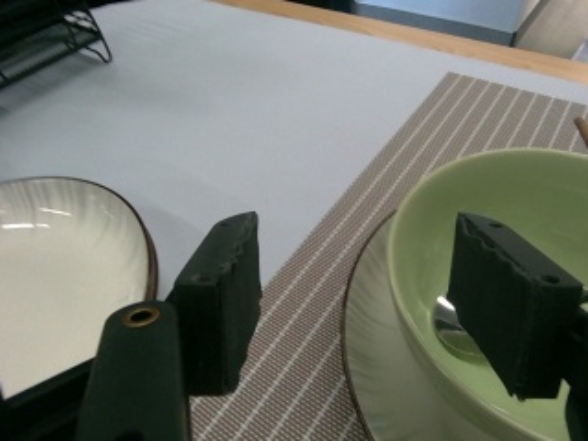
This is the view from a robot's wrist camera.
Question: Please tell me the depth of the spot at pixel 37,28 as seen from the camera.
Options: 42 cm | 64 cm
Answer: 42 cm

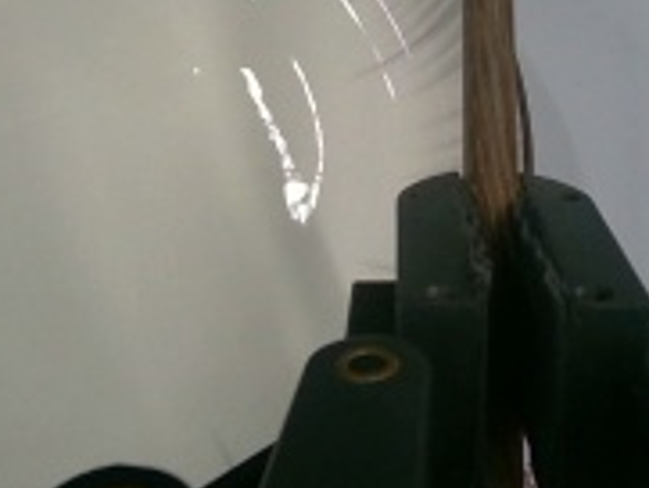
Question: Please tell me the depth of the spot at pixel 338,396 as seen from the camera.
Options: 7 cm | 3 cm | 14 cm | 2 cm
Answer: 7 cm

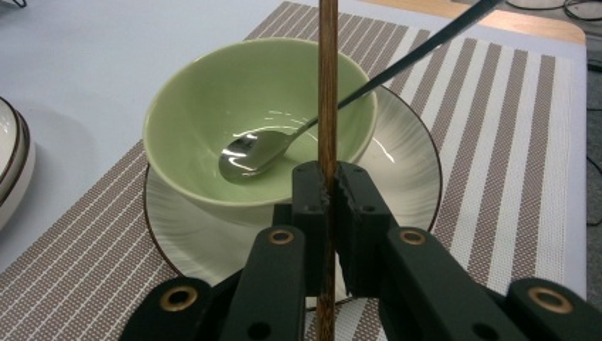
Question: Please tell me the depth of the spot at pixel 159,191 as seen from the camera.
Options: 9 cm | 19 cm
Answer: 19 cm

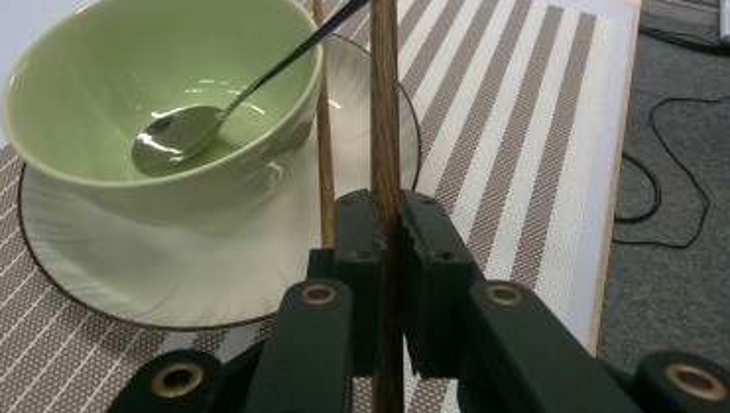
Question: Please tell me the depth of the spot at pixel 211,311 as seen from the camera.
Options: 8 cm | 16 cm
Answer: 16 cm

